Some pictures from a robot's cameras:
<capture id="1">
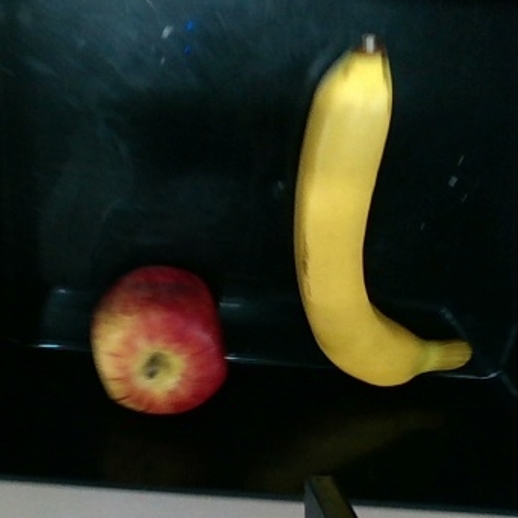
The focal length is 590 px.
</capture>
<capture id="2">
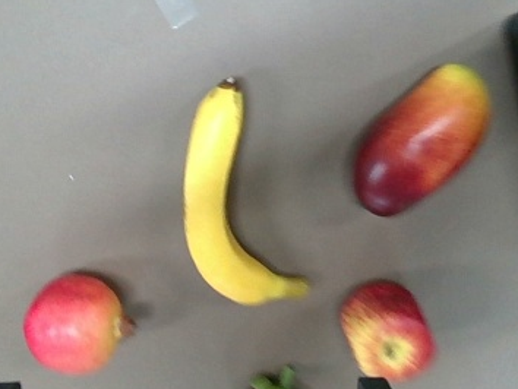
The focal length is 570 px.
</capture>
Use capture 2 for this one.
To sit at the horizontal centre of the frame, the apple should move left.
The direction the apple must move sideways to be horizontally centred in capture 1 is right.
